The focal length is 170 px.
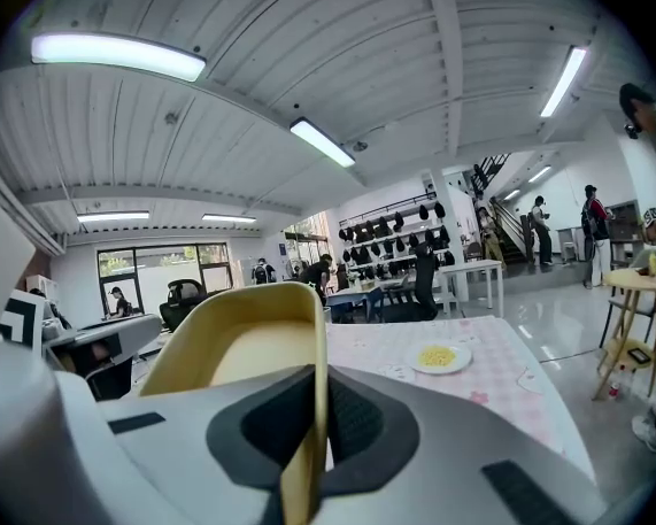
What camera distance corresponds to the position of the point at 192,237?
12.802ft

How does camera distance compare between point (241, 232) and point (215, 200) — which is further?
point (241, 232)

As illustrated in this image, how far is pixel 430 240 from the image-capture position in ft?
8.981

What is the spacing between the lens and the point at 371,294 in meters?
2.326

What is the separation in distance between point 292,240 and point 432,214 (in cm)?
374.8

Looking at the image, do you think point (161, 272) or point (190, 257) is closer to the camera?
point (161, 272)

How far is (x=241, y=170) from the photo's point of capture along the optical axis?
250.6 cm

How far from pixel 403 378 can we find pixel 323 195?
14.641ft

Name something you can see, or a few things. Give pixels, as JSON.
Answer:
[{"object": "container", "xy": [239, 349]}]

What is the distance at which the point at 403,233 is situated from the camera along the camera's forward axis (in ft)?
9.910

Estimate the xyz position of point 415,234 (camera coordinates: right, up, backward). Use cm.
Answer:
(153.4, 50.0, -290.3)

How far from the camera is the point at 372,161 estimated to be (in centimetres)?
312.7

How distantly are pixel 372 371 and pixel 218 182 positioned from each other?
3414mm

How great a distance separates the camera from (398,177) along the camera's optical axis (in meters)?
3.422

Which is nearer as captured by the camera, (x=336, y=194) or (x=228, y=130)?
(x=228, y=130)

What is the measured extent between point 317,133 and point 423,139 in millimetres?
2076

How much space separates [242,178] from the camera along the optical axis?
107.88 inches

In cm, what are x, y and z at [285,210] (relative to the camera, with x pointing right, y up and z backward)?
(-108.8, 135.3, -436.1)
